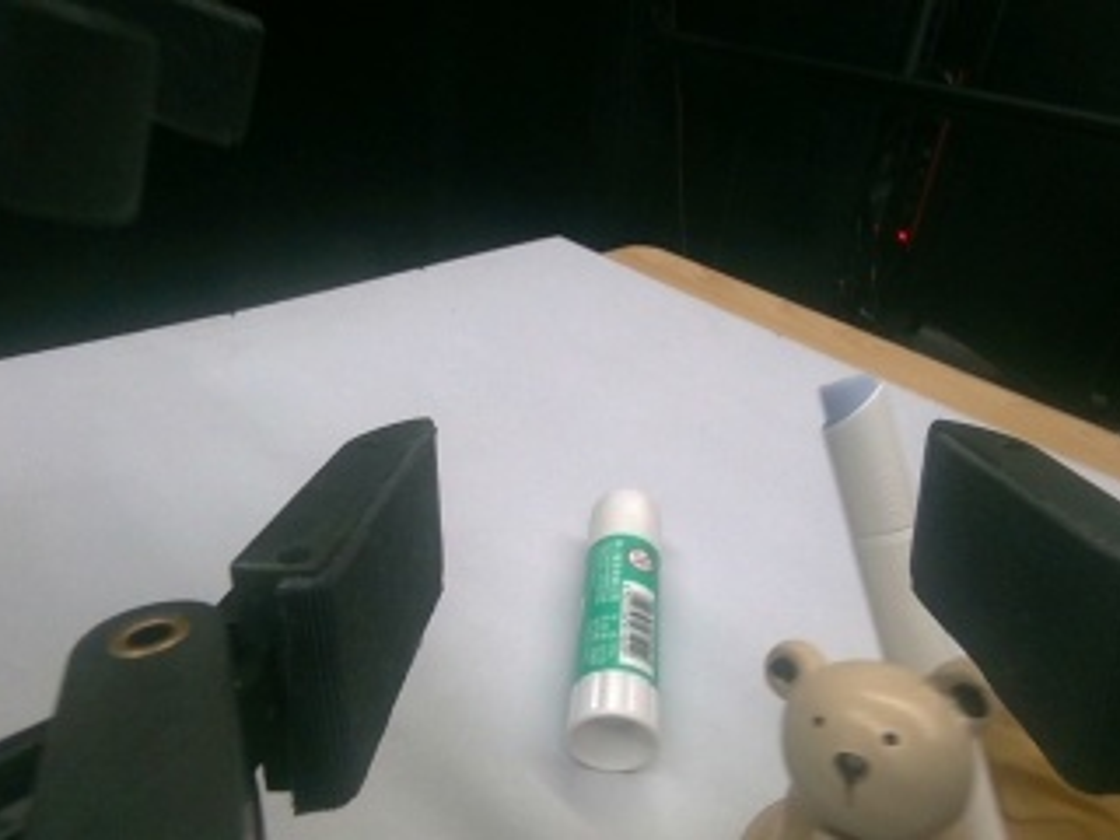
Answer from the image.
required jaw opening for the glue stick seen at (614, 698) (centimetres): 2
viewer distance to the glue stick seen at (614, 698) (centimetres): 20
